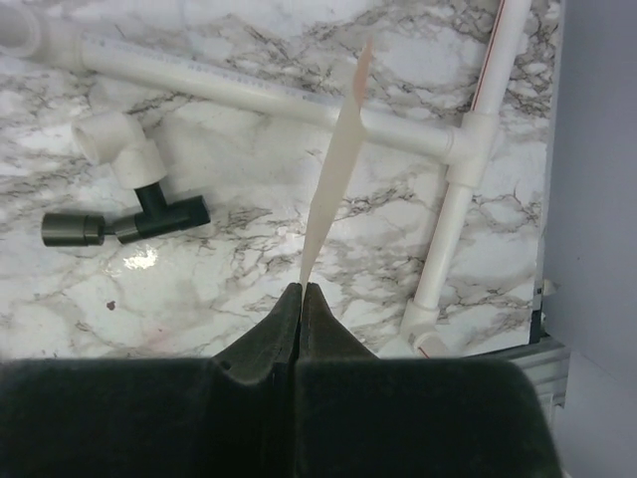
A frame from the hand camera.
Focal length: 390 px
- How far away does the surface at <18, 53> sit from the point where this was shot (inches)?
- 9.8 inches or so.
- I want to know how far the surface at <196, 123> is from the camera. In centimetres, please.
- Somewhere near 32.9 centimetres.
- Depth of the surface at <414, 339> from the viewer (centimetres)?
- 38.9 centimetres from the camera.
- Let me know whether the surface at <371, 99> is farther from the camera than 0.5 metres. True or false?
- False.
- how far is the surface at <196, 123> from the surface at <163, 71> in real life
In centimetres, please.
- It's about 4.9 centimetres.
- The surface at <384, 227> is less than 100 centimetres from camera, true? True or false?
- True.
